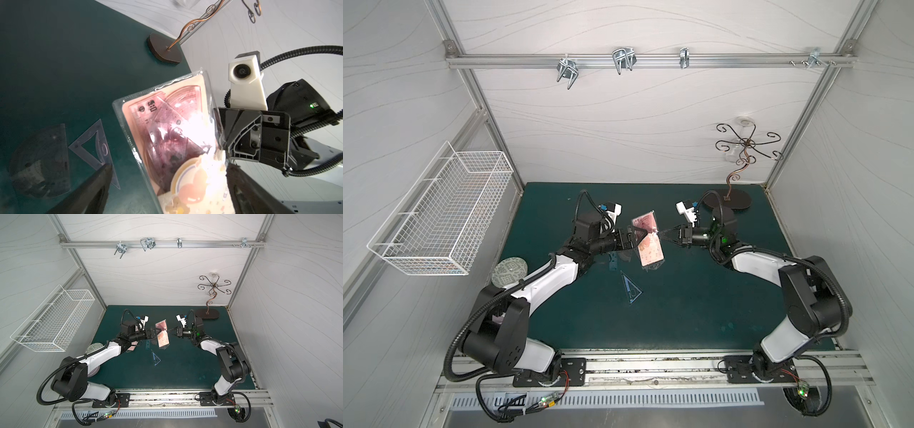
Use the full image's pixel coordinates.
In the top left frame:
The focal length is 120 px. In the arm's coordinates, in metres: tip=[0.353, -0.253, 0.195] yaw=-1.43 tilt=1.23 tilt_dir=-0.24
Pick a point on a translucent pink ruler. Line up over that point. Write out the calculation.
Translucent pink ruler: pixel (139, 124)
Spot straight below the gripper: (92, 183)
Error right in the image ≈ -0.030 m (measured parallel to the ground, though from here the point appears right of the landing spot)
Error up in the image ≈ 0.032 m
Image right, in the arm's axes = (cos(yaw), sin(yaw)) = (cos(-1.43), sin(-1.43)) = (0.140, -0.990)
Image up, in the arm's axes = (-sin(yaw), cos(yaw)) = (0.990, 0.140)
Move = error right × image right + error up × image up = -0.030 × (0.140, -0.990) + 0.032 × (0.990, 0.140) = (0.027, 0.034) m
Target = tip + move = (0.353, -0.253) + (0.027, 0.034) = (0.380, -0.219) m
Length of the move = √(0.027² + 0.034²) = 0.043 m
Already lined up (within 0.02 m)? 0.043 ≥ 0.02, so no
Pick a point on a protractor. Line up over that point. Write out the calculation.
Protractor: pixel (185, 96)
Spot straight below the gripper: (92, 183)
Error right in the image ≈ -0.006 m (measured parallel to the ground, though from here the point appears right of the landing spot)
Error up in the image ≈ 0.054 m
Image right, in the arm's axes = (cos(yaw), sin(yaw)) = (cos(-1.43), sin(-1.43)) = (0.140, -0.990)
Image up, in the arm's axes = (-sin(yaw), cos(yaw)) = (0.990, 0.140)
Move = error right × image right + error up × image up = -0.006 × (0.140, -0.990) + 0.054 × (0.990, 0.140) = (0.053, 0.014) m
Target = tip + move = (0.353, -0.253) + (0.053, 0.014) = (0.406, -0.239) m
Length of the move = √(0.053² + 0.014²) = 0.055 m
Already lined up (within 0.02 m)? 0.055 ≥ 0.02, so no
